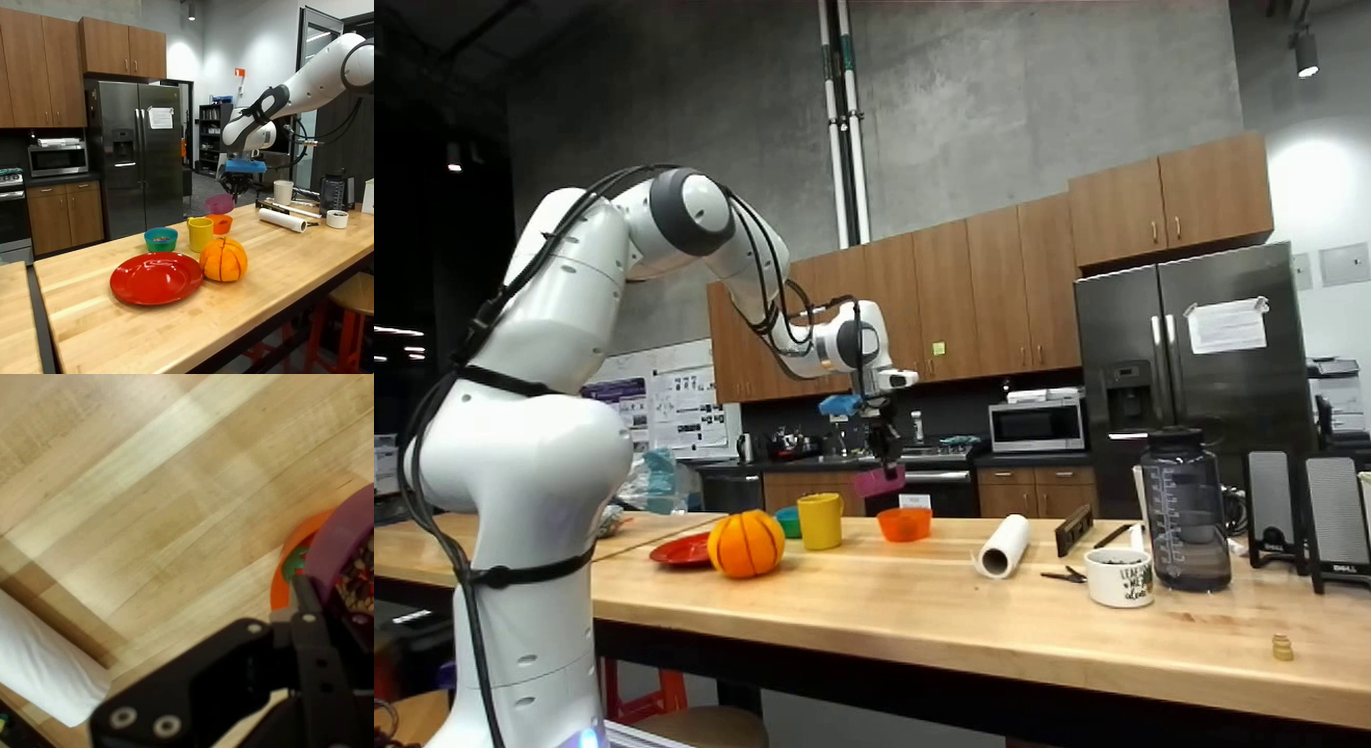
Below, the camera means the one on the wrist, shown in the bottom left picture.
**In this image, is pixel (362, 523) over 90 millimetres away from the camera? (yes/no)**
yes

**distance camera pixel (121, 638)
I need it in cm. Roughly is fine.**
35 centimetres

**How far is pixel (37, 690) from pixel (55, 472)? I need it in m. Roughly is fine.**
0.17 metres

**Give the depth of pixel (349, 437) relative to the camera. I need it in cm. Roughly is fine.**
26 centimetres

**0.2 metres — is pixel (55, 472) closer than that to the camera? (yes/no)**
no

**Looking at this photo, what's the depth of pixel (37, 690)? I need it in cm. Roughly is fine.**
32 centimetres

